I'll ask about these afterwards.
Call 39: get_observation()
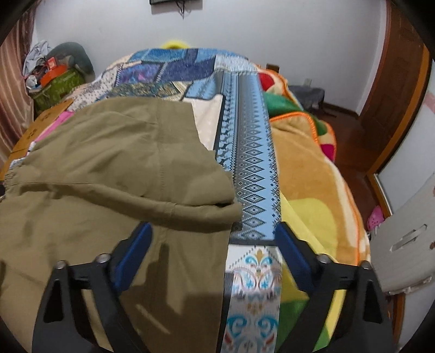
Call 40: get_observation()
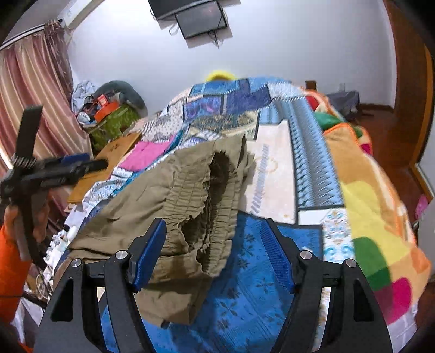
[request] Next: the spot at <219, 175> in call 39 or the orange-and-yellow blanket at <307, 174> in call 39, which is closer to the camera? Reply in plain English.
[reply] The spot at <219, 175> in call 39 sits closer.
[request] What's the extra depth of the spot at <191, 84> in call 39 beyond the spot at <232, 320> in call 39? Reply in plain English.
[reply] 25.9 cm, approximately.
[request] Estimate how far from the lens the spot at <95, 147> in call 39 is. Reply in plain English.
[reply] Around 15.7 cm.
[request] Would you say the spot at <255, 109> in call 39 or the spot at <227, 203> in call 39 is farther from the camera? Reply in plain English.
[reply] The spot at <255, 109> in call 39 sits farther back.
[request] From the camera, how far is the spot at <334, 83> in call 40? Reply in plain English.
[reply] 115.8 cm, roughly.
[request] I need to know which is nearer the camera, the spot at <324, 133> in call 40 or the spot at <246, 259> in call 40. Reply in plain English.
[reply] The spot at <246, 259> in call 40, I think.
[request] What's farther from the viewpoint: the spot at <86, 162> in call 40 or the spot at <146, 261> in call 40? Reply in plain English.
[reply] The spot at <86, 162> in call 40.
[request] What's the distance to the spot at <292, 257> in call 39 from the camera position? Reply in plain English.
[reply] It's about 7.9 cm away.
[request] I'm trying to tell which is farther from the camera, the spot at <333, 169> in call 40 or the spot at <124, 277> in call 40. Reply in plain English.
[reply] That would be the spot at <333, 169> in call 40.
